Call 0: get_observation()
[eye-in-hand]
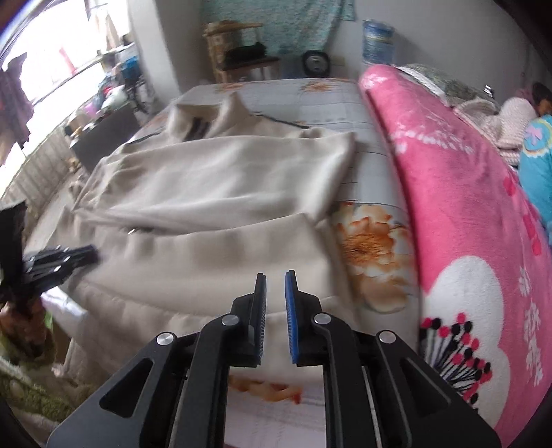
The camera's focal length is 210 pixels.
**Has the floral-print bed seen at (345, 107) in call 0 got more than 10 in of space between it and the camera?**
yep

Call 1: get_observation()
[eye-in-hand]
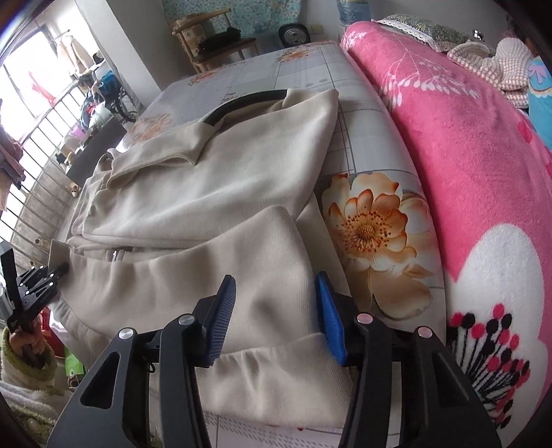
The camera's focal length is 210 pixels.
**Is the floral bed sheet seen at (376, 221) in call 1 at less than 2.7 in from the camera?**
nope

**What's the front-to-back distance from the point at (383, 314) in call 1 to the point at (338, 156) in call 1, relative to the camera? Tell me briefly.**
That's about 2.9 in.

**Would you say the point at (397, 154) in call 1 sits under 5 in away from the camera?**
nope

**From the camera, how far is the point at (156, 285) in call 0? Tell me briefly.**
Its depth is about 7.1 in.

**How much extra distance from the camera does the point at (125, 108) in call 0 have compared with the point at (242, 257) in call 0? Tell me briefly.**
By about 34.1 in.

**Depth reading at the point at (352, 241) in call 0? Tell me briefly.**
7.5 in.

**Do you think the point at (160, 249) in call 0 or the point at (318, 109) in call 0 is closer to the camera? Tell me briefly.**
It looks like the point at (160, 249) in call 0 is nearer.

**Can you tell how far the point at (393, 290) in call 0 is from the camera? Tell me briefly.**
Estimated at 6.0 in.

